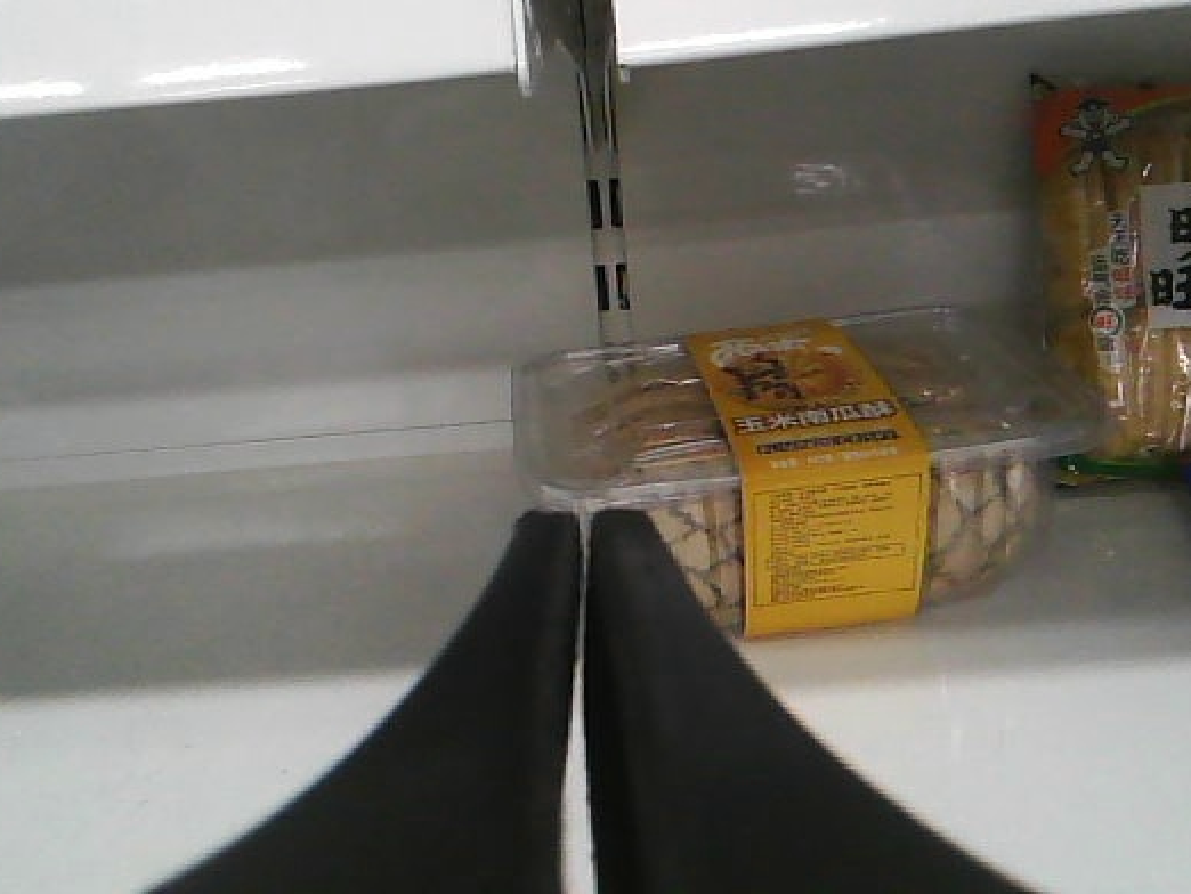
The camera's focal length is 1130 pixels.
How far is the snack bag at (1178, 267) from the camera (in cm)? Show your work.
True size ≈ 18.0 cm
Edge pixels: (1169, 87), (1189, 451)
Apparent size = √((1189 − 1169)² + (451 − 87)²) = 365 px
Depth = focal length × true size / apparent size = 1130 × 18.0 / 365 = 55.7 cm
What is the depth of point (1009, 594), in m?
0.491
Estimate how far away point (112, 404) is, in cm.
67.3
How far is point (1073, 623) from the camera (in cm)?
46.8
